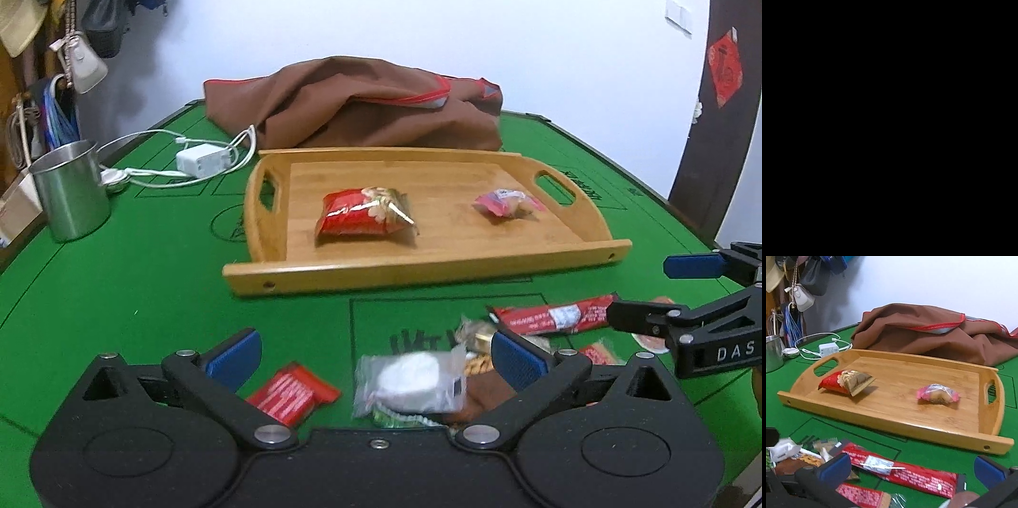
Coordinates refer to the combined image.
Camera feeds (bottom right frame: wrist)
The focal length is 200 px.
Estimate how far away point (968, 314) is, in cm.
79.3
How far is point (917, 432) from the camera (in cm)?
24.8
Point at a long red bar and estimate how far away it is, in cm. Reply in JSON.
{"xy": [905, 473], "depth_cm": 19.7}
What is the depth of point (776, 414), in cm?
29.2
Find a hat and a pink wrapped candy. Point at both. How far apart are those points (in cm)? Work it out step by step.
Hat: pixel (769, 266), depth ≈ 51.6 cm
Pink wrapped candy: pixel (937, 394), depth ≈ 30.6 cm
Offset in the image plane ≈ 87.3 cm
Depth offset = 51.6 - 30.6 = 21.0 cm
Distance = √(offset in the image plane² + depth offset²) = √(87.3² + 21.0²) = 89.8 cm
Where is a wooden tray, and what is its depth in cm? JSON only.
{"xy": [889, 427], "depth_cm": 25.6}
